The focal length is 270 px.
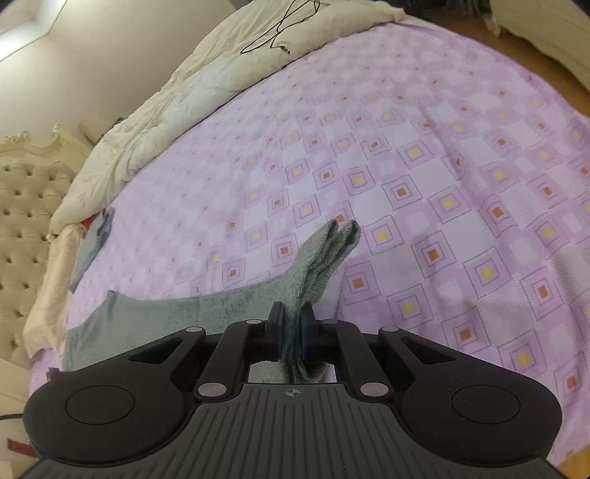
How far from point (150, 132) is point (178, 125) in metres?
0.214

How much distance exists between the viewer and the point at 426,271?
0.774ft

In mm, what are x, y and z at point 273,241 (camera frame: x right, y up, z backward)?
(-23, 11, -358)

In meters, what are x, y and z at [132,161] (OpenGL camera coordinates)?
(-0.617, 0.345, -0.907)

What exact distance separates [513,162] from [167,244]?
581mm

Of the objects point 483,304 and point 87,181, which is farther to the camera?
point 87,181

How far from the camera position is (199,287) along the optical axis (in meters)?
0.396

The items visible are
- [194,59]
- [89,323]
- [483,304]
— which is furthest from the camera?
[194,59]

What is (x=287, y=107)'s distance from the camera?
521 mm

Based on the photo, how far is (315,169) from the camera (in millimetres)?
383

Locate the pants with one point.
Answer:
(325, 254)

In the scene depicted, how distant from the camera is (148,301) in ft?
1.465

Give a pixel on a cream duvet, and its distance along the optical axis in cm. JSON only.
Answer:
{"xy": [221, 74], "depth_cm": 72.4}

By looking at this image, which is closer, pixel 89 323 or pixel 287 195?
pixel 287 195

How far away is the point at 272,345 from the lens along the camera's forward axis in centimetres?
9.2

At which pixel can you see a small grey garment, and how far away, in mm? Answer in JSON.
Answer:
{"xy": [92, 247], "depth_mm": 780}

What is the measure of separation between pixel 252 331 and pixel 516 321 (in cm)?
21.3

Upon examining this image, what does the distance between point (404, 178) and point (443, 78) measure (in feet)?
0.757

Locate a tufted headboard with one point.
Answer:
[22,206]

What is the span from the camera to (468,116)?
0.277 meters

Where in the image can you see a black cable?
(278, 29)

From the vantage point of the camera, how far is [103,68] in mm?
1558
